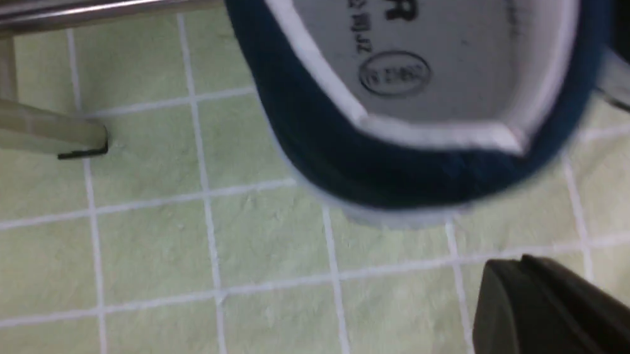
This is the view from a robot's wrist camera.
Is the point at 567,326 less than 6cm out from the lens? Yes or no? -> No
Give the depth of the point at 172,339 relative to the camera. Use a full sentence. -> The distance from the camera to the point at 172,339 is 23.2cm.
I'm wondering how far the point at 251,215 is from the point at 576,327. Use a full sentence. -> The point at 576,327 and the point at 251,215 are 15.6cm apart.
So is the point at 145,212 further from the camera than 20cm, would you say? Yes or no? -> Yes
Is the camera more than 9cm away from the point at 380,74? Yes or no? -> Yes
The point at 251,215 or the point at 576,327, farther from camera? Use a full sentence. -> Of the point at 251,215 and the point at 576,327, the more distant from the viewpoint is the point at 251,215.
